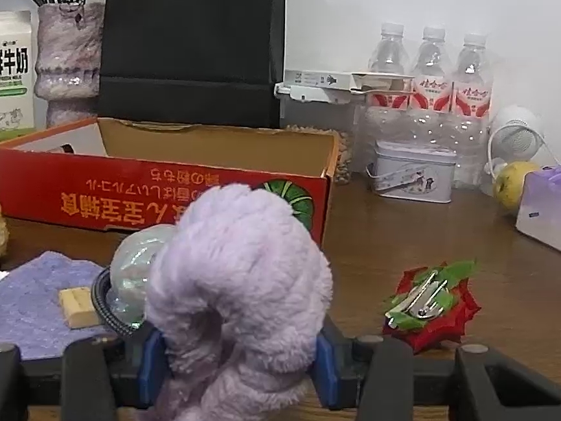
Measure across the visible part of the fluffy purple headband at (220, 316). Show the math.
Physical size ~ 4.5 cm
Edges: (145, 314), (323, 320)
Apparent size = sqrt((323 - 145)**2 + (320 - 314)**2) = 178 px
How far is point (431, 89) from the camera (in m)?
0.614
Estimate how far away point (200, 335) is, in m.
0.121
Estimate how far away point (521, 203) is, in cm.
46.4
